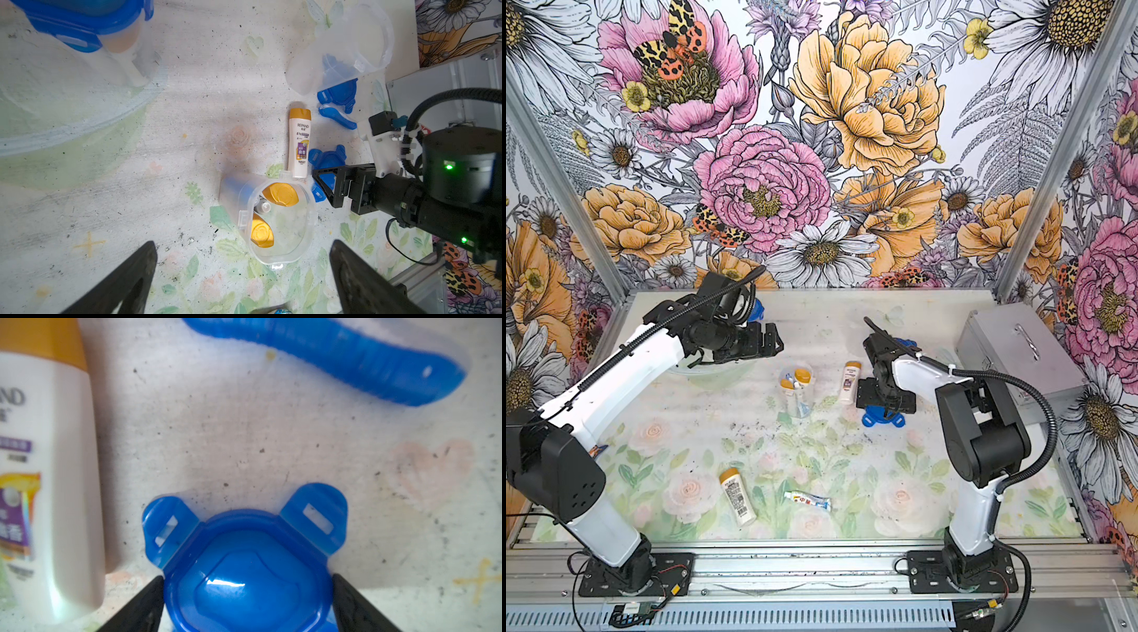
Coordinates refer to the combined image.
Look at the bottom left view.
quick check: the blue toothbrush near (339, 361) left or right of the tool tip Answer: right
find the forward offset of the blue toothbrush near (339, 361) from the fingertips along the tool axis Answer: around 1.1cm
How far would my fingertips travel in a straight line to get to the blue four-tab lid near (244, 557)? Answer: around 2.2cm
